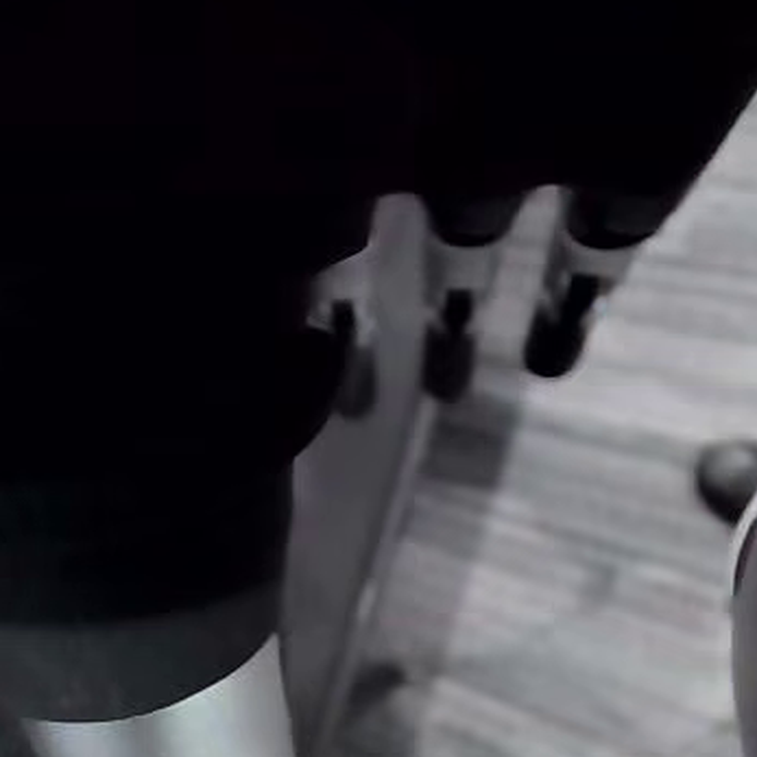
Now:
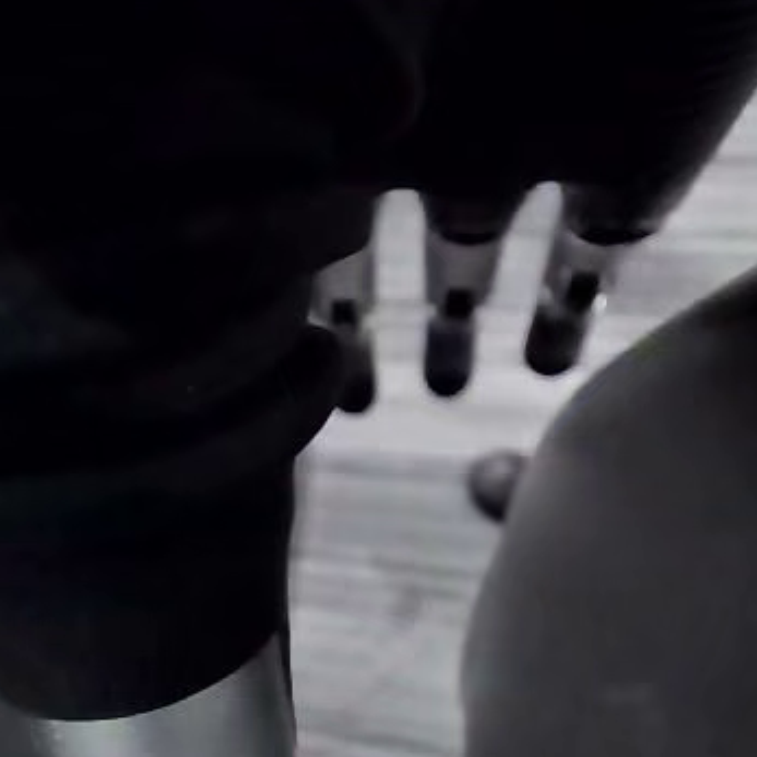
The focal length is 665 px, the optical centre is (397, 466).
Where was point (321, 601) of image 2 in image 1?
[505, 563]
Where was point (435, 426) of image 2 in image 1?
[661, 398]
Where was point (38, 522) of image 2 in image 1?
on the gripper
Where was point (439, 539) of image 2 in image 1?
[645, 523]
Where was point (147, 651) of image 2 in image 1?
on the gripper
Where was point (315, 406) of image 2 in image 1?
on the gripper
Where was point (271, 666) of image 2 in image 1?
on the gripper
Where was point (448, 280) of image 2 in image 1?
on the gripper
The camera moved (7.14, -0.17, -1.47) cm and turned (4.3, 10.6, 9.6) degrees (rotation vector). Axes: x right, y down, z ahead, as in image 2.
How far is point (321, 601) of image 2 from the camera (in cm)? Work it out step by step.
In image 1: (505, 563)
Lens distortion: small
Without the rotation = (505, 563) rotated by (-4.3, -10.6, -9.6) degrees = (401, 604)
Disparity in x = 401 − 321 = 80 px
Pixels from centre = 401 − 397 = 4 px
Depth = (focal length × move right − pixels from centre × move ahead) / disparity = (665 × 7.14 − 4 × (-1.47)) / 80 = (4748.1 − (-5.88)) / 80 = 4753.98 / 80 = 59.4 cm
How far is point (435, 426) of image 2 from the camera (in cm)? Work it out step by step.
In image 1: (661, 398)
Lens distortion: small
Without the rotation = (661, 398) rotated by (-4.3, -10.6, -9.6) degrees = (516, 420)
Disparity in x = 516 − 435 = 81 px
Pixels from centre = 516 − 397 = 119 px
Depth = (focal length × move right − pixels from centre × move ahead) / disparity = (665 × 7.14 − 119 × (-1.47)) / 81 = (4748.1 − (-174.93)) / 81 = 4923.03 / 81 = 60.8 cm
